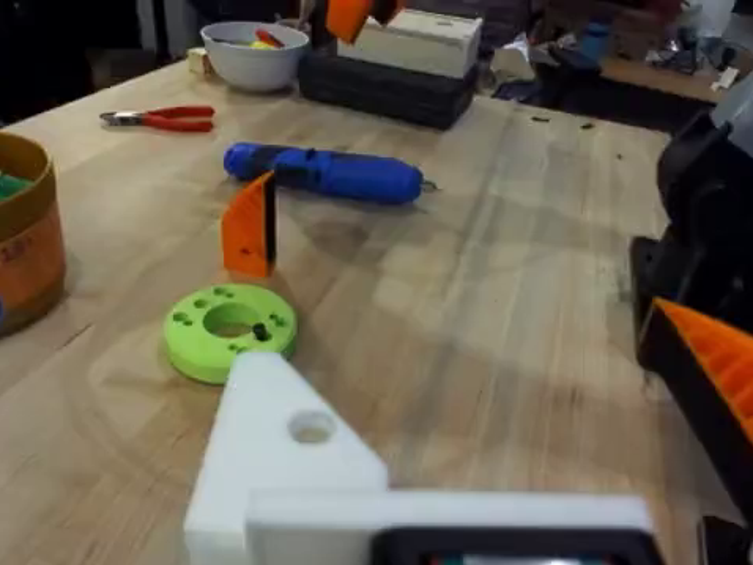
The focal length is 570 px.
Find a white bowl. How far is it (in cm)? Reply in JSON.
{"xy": [254, 51], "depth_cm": 77.4}
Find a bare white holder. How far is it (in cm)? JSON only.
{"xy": [284, 457], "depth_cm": 12.4}
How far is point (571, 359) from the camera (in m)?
0.43
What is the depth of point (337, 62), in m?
0.81
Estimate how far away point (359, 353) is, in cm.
40.9
